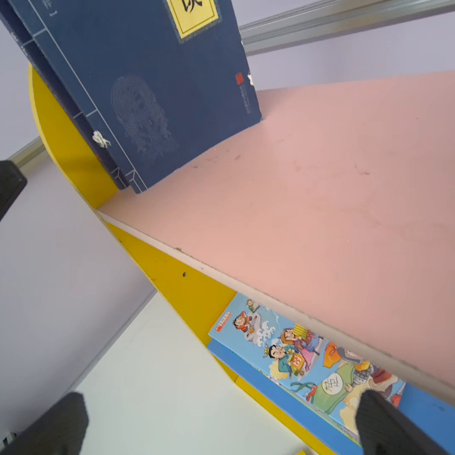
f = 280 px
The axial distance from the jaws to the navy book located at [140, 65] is 17.9 cm.
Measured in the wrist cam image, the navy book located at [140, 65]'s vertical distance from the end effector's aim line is 10.7 cm up.
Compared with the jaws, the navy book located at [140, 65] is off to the left.
